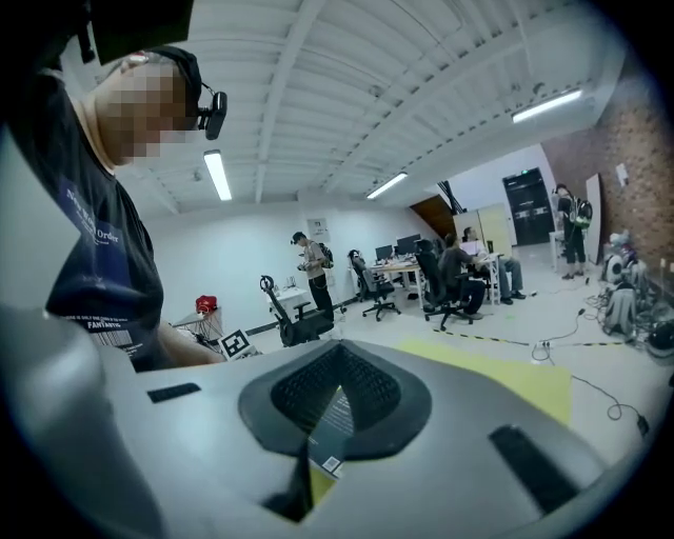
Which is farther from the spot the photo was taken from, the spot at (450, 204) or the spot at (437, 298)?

The spot at (450, 204)

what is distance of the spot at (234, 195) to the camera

2.87 m

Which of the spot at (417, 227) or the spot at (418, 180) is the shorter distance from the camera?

The spot at (418, 180)

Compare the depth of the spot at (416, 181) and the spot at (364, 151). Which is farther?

The spot at (416, 181)

